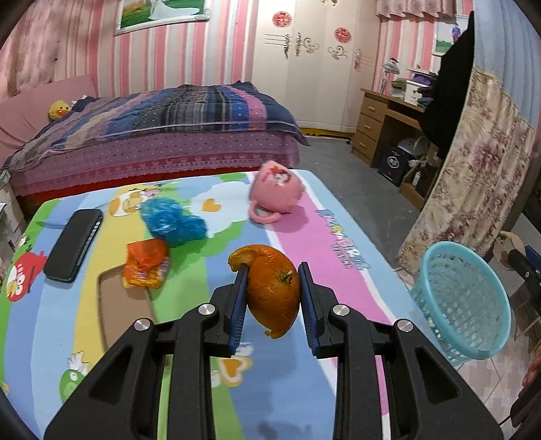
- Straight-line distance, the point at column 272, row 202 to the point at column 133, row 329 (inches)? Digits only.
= 11.5
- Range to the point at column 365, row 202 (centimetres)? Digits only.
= 139.1
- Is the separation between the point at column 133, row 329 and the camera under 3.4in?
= Yes.
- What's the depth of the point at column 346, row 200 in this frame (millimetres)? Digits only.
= 1375
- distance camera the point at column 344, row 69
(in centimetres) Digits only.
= 201.6
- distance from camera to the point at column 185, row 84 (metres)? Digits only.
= 2.211
